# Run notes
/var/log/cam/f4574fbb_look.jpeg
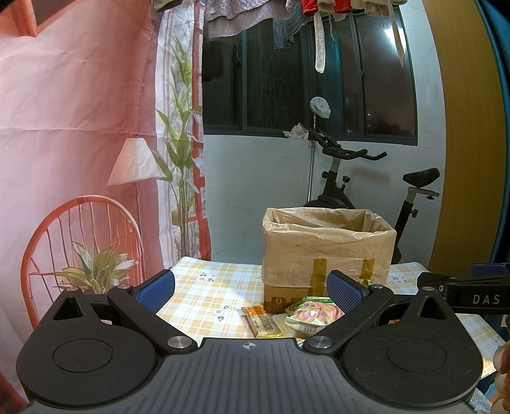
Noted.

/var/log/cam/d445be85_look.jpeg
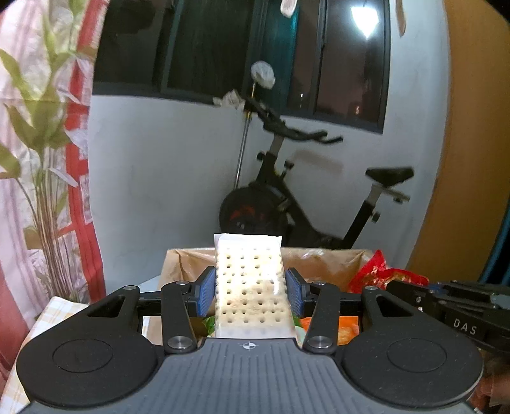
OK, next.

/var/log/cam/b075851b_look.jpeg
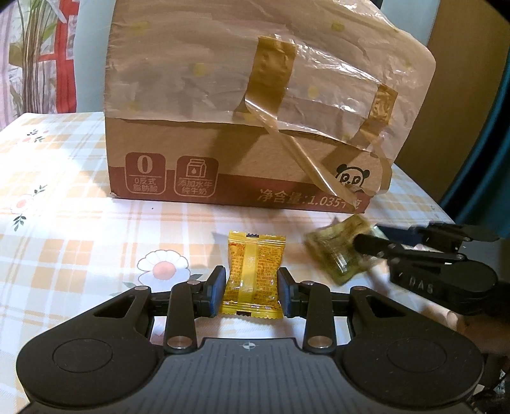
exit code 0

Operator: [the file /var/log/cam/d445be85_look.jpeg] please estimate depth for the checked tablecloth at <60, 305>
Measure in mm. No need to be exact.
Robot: 365 mm
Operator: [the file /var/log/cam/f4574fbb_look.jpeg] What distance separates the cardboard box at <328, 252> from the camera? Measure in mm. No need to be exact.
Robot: 461 mm
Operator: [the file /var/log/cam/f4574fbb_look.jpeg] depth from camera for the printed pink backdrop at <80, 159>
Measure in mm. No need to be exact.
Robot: 380 mm
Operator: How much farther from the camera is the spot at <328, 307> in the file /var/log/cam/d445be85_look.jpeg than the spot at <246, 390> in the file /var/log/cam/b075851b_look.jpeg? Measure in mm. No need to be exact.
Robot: 36 mm
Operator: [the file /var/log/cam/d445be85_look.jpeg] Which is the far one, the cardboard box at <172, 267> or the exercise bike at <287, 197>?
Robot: The exercise bike
